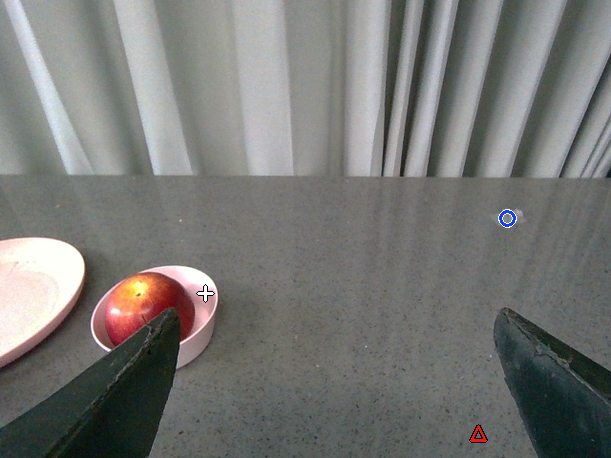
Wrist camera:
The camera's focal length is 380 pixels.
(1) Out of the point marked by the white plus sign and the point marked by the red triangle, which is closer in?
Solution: Looking at the point marked by the white plus sign and the point marked by the red triangle, the camera sits closer to the point marked by the red triangle.
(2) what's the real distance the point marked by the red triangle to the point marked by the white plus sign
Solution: The segment joining the point marked by the red triangle and the point marked by the white plus sign has a length of 28.4 cm.
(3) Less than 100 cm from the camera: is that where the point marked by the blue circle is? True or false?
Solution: True
